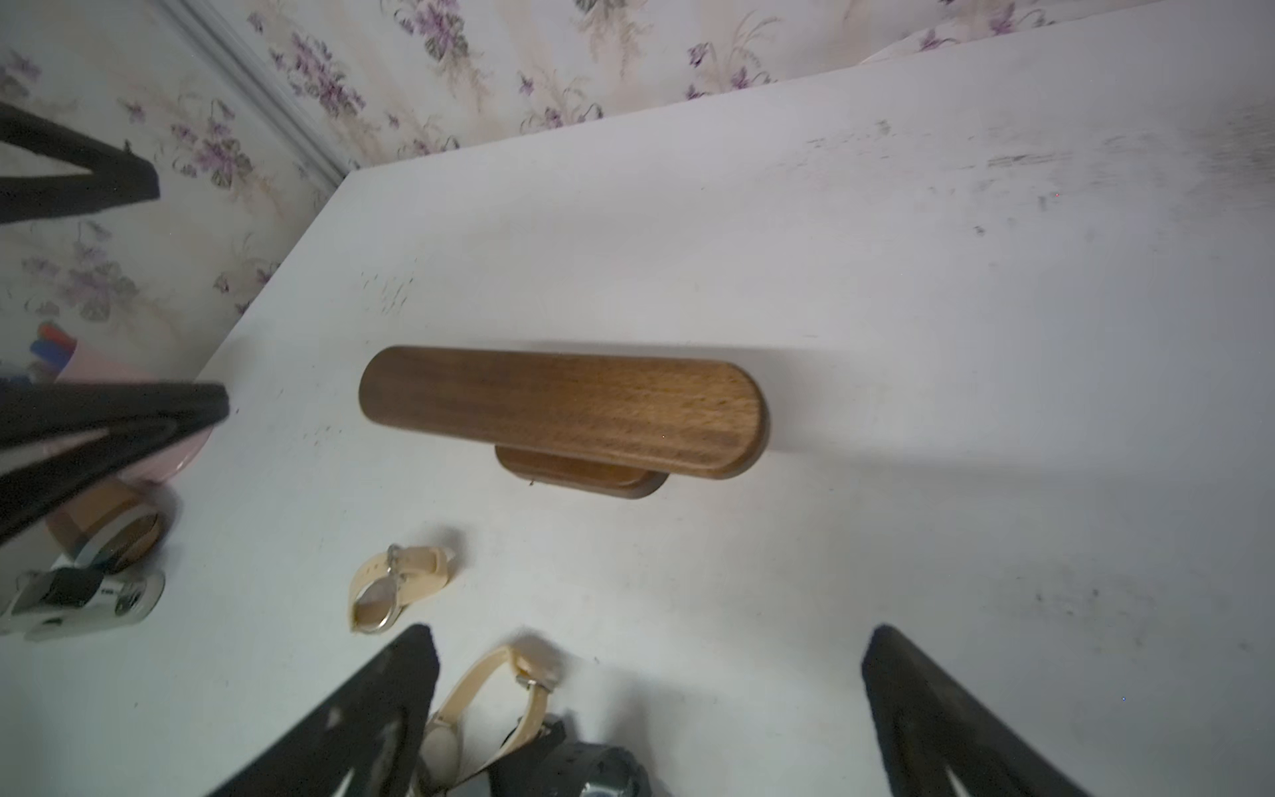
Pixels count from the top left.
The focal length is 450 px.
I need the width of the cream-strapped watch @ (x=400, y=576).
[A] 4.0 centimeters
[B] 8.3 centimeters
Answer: A
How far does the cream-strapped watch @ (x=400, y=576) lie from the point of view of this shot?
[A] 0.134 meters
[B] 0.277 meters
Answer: B
